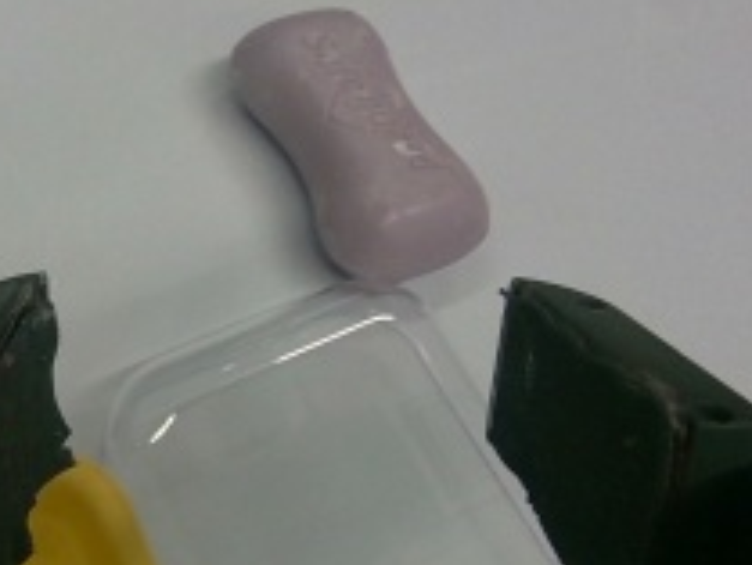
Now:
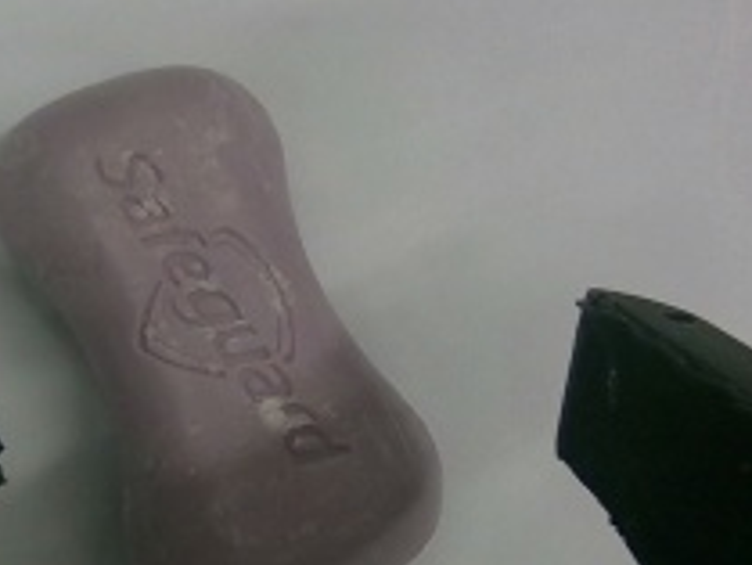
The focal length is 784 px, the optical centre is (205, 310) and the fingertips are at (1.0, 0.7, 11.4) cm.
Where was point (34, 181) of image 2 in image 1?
[266, 49]
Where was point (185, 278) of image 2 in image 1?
[350, 90]
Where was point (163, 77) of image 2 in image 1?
[329, 10]
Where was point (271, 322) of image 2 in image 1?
[395, 110]
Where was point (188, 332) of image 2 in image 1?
[354, 113]
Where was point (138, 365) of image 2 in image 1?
[326, 130]
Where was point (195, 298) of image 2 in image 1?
[356, 99]
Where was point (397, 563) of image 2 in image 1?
[470, 239]
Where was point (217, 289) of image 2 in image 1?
[367, 96]
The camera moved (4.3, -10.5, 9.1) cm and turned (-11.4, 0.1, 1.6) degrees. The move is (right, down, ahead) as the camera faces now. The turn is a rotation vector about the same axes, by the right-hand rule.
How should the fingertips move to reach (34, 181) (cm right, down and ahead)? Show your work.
In image 1: (266, 49)
Lens distortion: small
Without the rotation = (266, 49) rotated by (11.4, -0.1, -1.6) degrees = (260, -141)
Disparity in y = -141 - 181 = -322 px
Pixels from centre = -141 - 310 = -451 px
Depth = (focal length · move down - pixels from centre · move ahead) / disparity = (784 · (-10.5) - (-451) · 9.1) / (-322) = (-8232 - (-4104.1)) / (-322) = -4127.9 / (-322) = 12.8 cm
Right of the camera = (x - centre x) · depth / focal length = (34 - 205) · 12.8 / 784 = -2.8 cm
Down from the camera = (y - centre y) · depth / focal length = (181 - 310) · 12.8 / 784 = -2.1 cm
Offset = (right, down, depth) - fingertips = (-2.8, -2.1, 12.8) - (1.0, 0.7, 11.4) = (-3.8, -2.8, 1.4) cm
Between the fingers? no
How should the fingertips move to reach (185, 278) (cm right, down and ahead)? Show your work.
In image 1: (350, 90)
Lens distortion: small
Without the rotation = (350, 90) rotated by (11.4, -0.1, -1.6) degrees = (351, -95)
Disparity in y = -95 - 278 = -373 px
Pixels from centre = -95 - 310 = -405 px
Depth = (focal length · move down - pixels from centre · move ahead) / disparity = (784 · (-10.5) - (-405) · 9.1) / (-373) = (-8232 - (-3685.5)) / (-373) = -4546.5 / (-373) = 12.2 cm
Right of the camera = (x - centre x) · depth / focal length = (185 - 205) · 12.2 / 784 = -0.3 cm
Down from the camera = (y - centre y) · depth / focal length = (278 - 310) · 12.2 / 784 = -0.5 cm
Offset = (right, down, depth) - fingertips = (-0.3, -0.5, 12.2) - (1.0, 0.7, 11.4) = (-1.3, -1.2, 0.8) cm
Between the fingers? maybe
